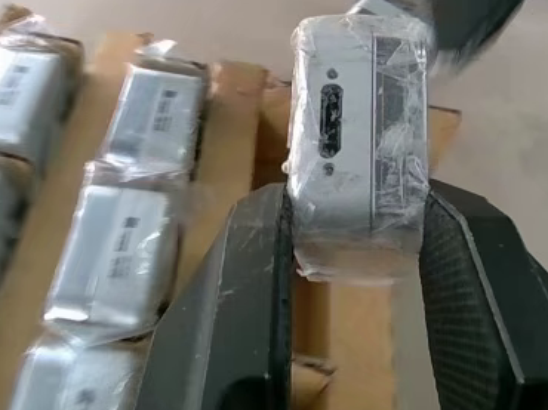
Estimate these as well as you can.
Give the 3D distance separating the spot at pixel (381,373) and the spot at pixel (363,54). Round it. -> 9 centimetres
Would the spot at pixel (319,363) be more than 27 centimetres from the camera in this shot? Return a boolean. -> false
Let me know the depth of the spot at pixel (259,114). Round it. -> 20 centimetres
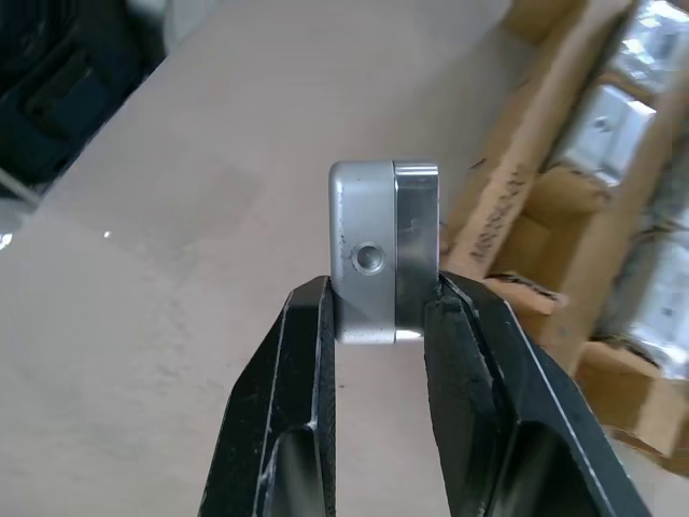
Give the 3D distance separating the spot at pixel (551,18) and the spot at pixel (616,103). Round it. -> 6 centimetres
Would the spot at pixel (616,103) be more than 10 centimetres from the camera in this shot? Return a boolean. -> true
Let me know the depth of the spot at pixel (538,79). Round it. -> 18 centimetres
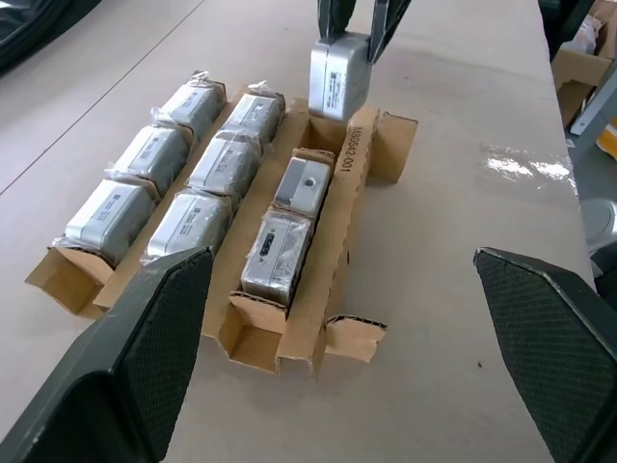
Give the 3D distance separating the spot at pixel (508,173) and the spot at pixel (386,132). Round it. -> 10 centimetres
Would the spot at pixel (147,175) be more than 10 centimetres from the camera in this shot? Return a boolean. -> true
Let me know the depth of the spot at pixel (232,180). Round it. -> 20 centimetres
